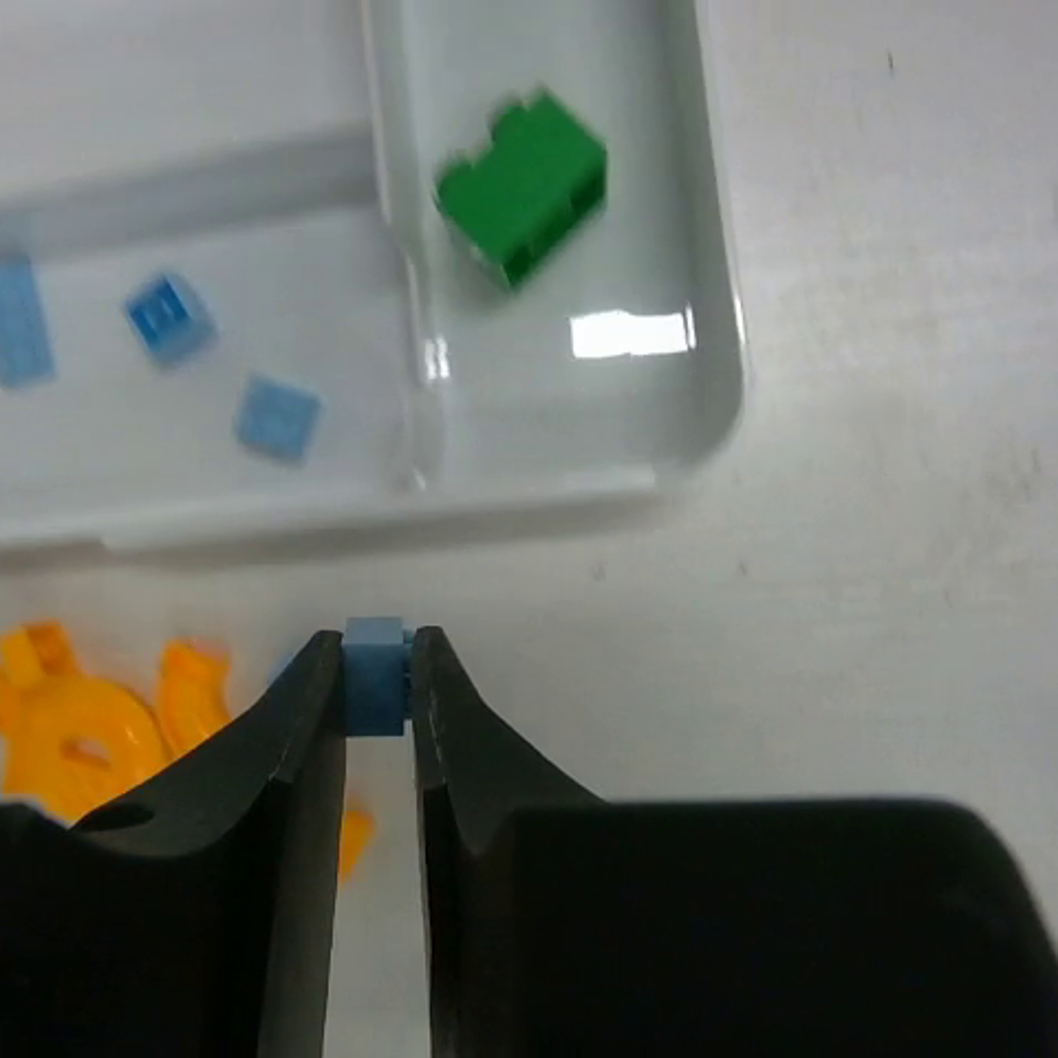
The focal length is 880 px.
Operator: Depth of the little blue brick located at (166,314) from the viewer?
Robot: The depth of the little blue brick located at (166,314) is 21.5 cm.
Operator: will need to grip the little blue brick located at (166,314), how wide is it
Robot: The physical width of the little blue brick located at (166,314) comes out to 1.8 cm.
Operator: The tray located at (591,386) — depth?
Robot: The distance between the lens and the tray located at (591,386) is 20.6 cm.
